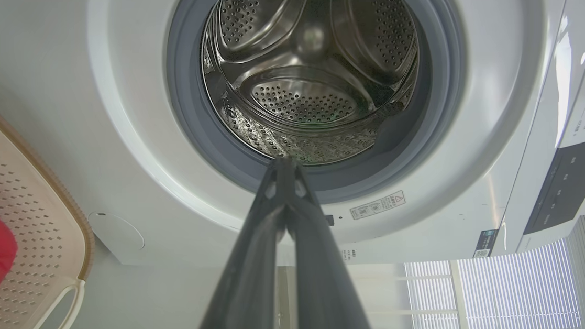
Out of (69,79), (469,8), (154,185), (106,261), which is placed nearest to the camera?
(469,8)

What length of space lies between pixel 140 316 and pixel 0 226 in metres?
0.41

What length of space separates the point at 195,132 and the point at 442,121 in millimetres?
321

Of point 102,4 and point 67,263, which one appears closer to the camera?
point 102,4

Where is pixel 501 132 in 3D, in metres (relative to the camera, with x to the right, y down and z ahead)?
(0.244, -0.037, 0.295)

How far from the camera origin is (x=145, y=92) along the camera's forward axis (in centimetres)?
33.1

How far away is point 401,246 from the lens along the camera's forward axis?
0.42 m

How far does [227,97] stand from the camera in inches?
26.88

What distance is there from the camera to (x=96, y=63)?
29.6 cm

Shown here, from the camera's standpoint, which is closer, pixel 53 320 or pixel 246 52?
pixel 53 320

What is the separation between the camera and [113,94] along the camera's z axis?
12.87 inches

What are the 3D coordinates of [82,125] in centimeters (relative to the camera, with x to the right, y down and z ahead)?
(-29.2, -5.4, 34.6)

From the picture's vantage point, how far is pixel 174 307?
0.74m

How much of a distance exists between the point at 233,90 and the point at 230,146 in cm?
35.0

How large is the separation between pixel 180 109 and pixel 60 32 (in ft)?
0.51

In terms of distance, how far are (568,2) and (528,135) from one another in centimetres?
13.9

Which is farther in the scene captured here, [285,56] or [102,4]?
[285,56]

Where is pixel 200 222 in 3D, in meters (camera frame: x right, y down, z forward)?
(-0.155, 0.098, 0.438)

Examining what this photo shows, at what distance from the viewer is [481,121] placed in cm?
30.2

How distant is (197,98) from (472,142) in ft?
1.20

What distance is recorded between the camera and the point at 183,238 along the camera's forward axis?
0.47 metres

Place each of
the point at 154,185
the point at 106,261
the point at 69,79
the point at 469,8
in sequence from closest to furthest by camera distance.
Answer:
the point at 469,8 < the point at 69,79 < the point at 154,185 < the point at 106,261

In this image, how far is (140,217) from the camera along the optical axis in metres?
0.45
